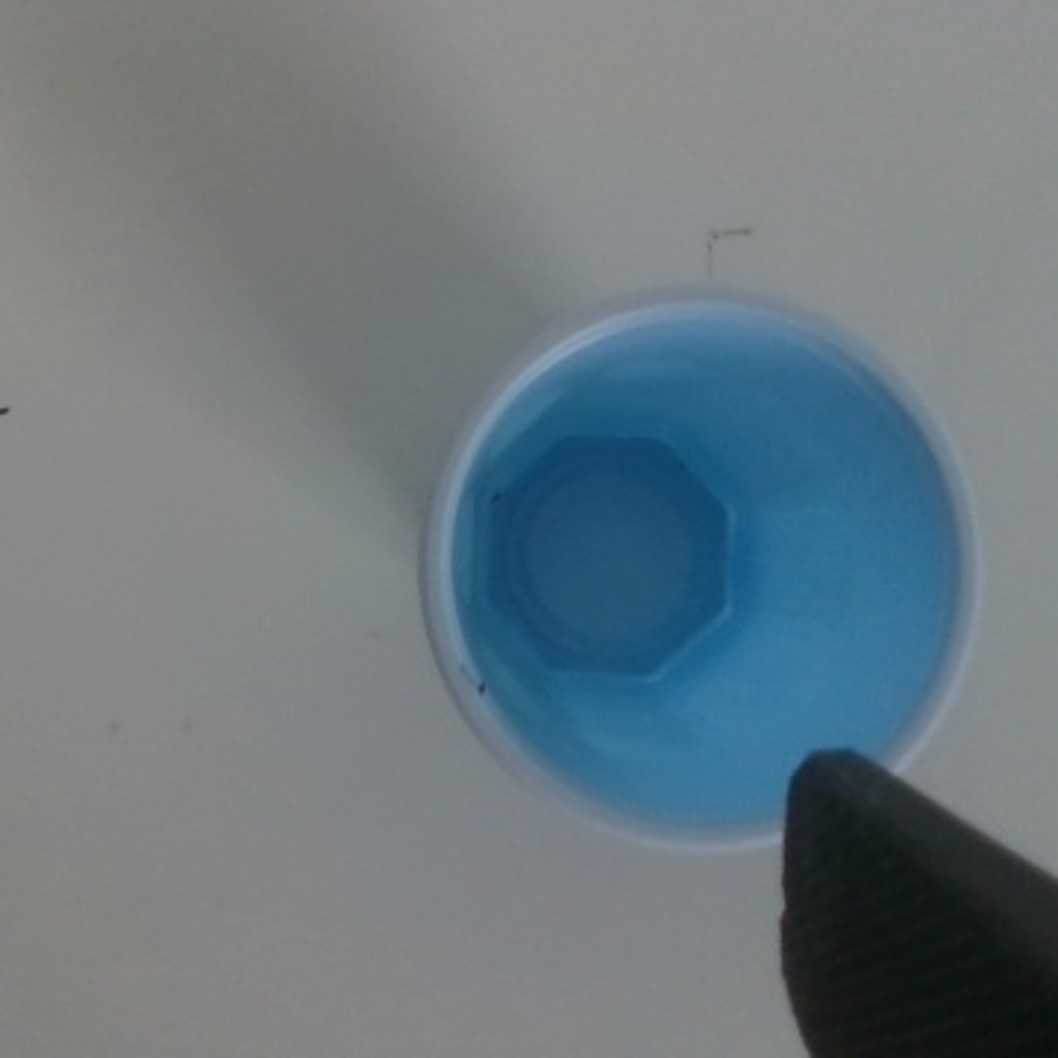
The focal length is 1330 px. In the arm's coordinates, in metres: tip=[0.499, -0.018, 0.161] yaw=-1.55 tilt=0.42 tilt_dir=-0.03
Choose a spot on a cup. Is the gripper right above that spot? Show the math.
Cup: pixel (697, 565)
Spot straight below the gripper: (360, 733)
Offset right in the image ≈ 0.063 m
Offset up in the image ≈ 0.030 m
Image right, in the arm's axes = (cos(yaw), sin(yaw)) = (cos(-1.55), sin(-1.55)) = (0.021, -1.000)
Image up, in the arm's axes = (-sin(yaw), cos(yaw)) = (1.000, 0.021)
Move = offset right × image right + offset up × image up = 0.063 × (0.021, -1.000) + 0.030 × (1.000, 0.021) = (0.031, -0.062) m
Goal = tip + move = (0.499, -0.018) + (0.031, -0.062) = (0.530, -0.080) m
Distance to move = √(0.031² + (-0.062)²) = 0.069 m
Lined up (within 0.02 m)? 0.069 ≥ 0.02, so no
